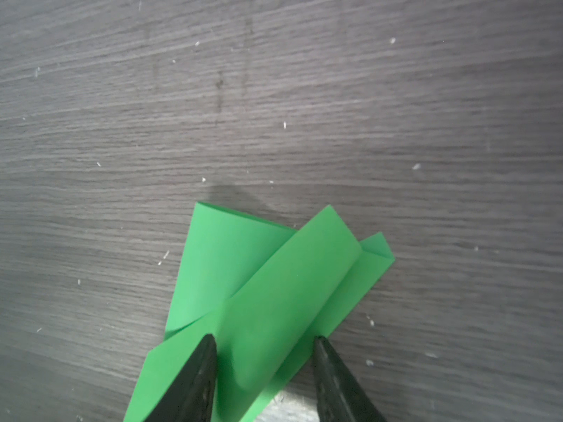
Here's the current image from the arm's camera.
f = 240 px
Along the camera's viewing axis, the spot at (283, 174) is four inches out.
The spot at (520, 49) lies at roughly three inches from the camera.
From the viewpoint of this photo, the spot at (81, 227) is five inches away.
